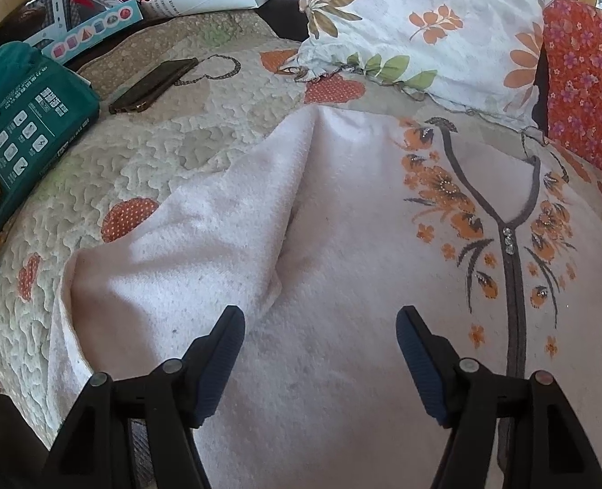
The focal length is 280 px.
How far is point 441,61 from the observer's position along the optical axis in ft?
0.96

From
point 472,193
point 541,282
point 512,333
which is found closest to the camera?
point 512,333

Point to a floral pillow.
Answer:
(414, 12)

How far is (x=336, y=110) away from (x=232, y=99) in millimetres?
135

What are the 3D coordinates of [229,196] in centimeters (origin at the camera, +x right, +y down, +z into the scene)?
(-5.5, -3.6, 20.5)

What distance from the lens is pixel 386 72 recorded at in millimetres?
336

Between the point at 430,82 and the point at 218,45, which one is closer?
the point at 430,82

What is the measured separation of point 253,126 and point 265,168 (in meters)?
0.10

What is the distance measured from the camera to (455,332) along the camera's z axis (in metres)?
0.17

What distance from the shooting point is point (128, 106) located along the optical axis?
0.29 metres

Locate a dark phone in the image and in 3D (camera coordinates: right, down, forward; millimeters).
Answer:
(153, 85), at (-228, -236, 324)

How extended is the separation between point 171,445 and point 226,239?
148 millimetres

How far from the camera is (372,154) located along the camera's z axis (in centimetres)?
27.2

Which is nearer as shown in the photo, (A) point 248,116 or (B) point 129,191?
(B) point 129,191

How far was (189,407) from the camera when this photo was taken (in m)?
0.06

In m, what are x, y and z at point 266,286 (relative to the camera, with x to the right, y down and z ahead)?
(-0.021, 0.026, 0.165)

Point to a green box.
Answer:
(27,134)

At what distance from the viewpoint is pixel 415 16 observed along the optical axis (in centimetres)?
27.5

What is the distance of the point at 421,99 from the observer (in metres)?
0.33

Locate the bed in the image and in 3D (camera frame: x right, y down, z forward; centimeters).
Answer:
[144,160], at (-16.6, -8.6, 24.7)

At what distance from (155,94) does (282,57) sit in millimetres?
214
